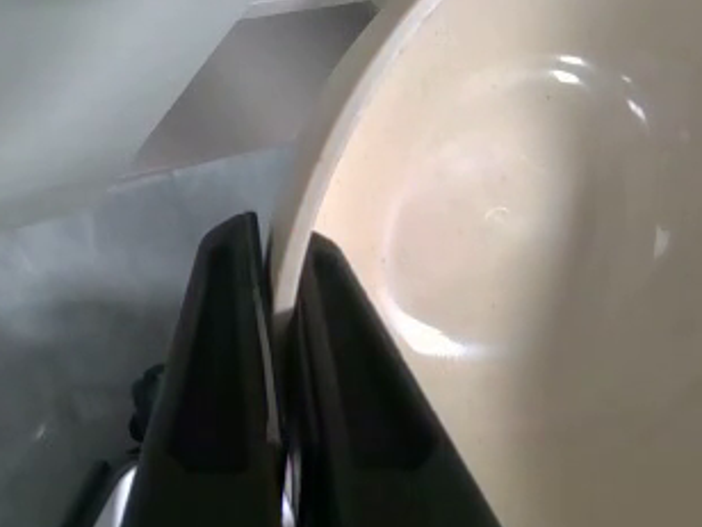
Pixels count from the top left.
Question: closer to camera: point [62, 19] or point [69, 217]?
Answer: It looks like point [62, 19] is nearer.

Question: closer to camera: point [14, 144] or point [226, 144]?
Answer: It looks like point [14, 144] is nearer.

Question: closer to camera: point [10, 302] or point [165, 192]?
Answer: It looks like point [10, 302] is nearer.

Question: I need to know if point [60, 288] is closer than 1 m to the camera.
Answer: yes

